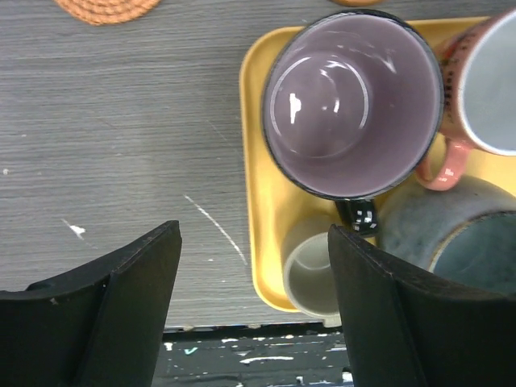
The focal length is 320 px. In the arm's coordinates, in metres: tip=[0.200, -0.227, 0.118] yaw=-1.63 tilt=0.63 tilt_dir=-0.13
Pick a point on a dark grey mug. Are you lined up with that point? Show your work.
Dark grey mug: at (459, 243)
Where the gripper would land if lowered vertically: (248, 186)
Error right in the image ≈ 0.168 m
Error up in the image ≈ -0.044 m
Image right, in the arm's axes = (cos(yaw), sin(yaw)) = (cos(-1.63), sin(-1.63)) = (-0.059, -0.998)
Image up, in the arm's axes = (-sin(yaw), cos(yaw)) = (0.998, -0.059)
Move = error right * image right + error up * image up = 0.168 * (-0.059, -0.998) + (-0.044) * (0.998, -0.059) = (-0.054, -0.165) m
Goal = tip + move = (0.200, -0.227) + (-0.054, -0.165) = (0.146, -0.392) m
Length of the move = sqrt((-0.054)^2 + (-0.165)^2) = 0.174 m
Lined up (within 0.02 m)? 0.174 >= 0.02, so no
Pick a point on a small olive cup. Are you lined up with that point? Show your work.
Small olive cup: at (314, 278)
Where the gripper would land if lowered vertically: (248, 186)
Error right in the image ≈ 0.051 m
Error up in the image ≈ -0.072 m
Image right, in the arm's axes = (cos(yaw), sin(yaw)) = (cos(-1.63), sin(-1.63)) = (-0.059, -0.998)
Image up, in the arm's axes = (-sin(yaw), cos(yaw)) = (0.998, -0.059)
Move = error right * image right + error up * image up = 0.051 * (-0.059, -0.998) + (-0.072) * (0.998, -0.059) = (-0.075, -0.047) m
Goal = tip + move = (0.200, -0.227) + (-0.075, -0.047) = (0.125, -0.274) m
Length of the move = sqrt((-0.075)^2 + (-0.047)^2) = 0.089 m
Lined up (within 0.02 m)? 0.089 >= 0.02, so no
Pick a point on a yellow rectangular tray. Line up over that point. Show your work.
Yellow rectangular tray: at (256, 202)
Where the gripper would land if lowered vertically: (248, 186)
Error right in the image ≈ 0.007 m
Error up in the image ≈ -0.015 m
Image right, in the arm's axes = (cos(yaw), sin(yaw)) = (cos(-1.63), sin(-1.63)) = (-0.059, -0.998)
Image up, in the arm's axes = (-sin(yaw), cos(yaw)) = (0.998, -0.059)
Move = error right * image right + error up * image up = 0.007 * (-0.059, -0.998) + (-0.015) * (0.998, -0.059) = (-0.015, -0.006) m
Goal = tip + move = (0.200, -0.227) + (-0.015, -0.006) = (0.185, -0.233) m
Length of the move = sqrt((-0.015)^2 + (-0.006)^2) = 0.016 m
Lined up before moving (within 0.02 m)? 0.016 < 0.02, so yes
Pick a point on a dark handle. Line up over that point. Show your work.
Dark handle: at (356, 213)
Where the gripper would land if lowered vertically: (248, 186)
Error right in the image ≈ 0.060 m
Error up in the image ≈ -0.001 m
Image right, in the arm's axes = (cos(yaw), sin(yaw)) = (cos(-1.63), sin(-1.63)) = (-0.059, -0.998)
Image up, in the arm's axes = (-sin(yaw), cos(yaw)) = (0.998, -0.059)
Move = error right * image right + error up * image up = 0.060 * (-0.059, -0.998) + (-0.001) * (0.998, -0.059) = (-0.005, -0.060) m
Goal = tip + move = (0.200, -0.227) + (-0.005, -0.060) = (0.195, -0.287) m
Length of the move = sqrt((-0.005)^2 + (-0.060)^2) = 0.060 m
Lined up before moving (within 0.02 m)? 0.060 >= 0.02, so no
